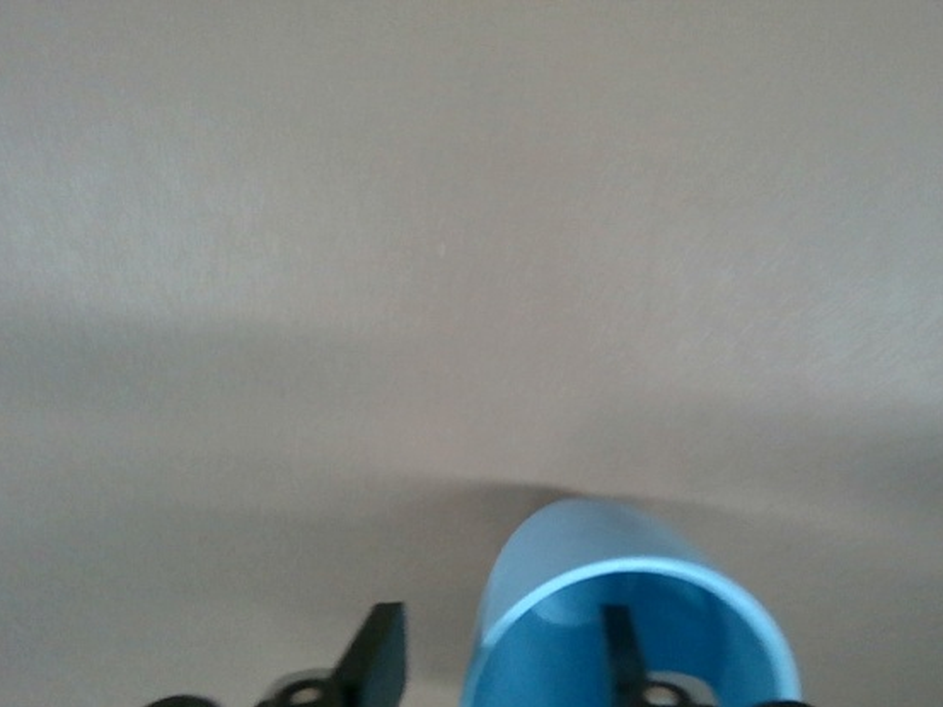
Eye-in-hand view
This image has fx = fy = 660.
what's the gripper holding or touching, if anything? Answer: its fingers are on either side of the wall of a blue cup, with one reaching inside, though it's not clear if they're gripping it.
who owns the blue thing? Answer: i can't tell who owns it from the photo.
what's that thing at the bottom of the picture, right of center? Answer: it's a round, open blue cup.
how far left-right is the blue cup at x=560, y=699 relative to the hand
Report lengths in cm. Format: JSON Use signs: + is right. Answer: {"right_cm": 1.6}
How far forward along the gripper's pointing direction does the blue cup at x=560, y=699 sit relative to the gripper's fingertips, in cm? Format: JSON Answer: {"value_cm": 3.8}
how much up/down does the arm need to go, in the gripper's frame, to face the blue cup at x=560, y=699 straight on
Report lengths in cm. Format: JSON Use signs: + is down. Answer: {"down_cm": 2.9}
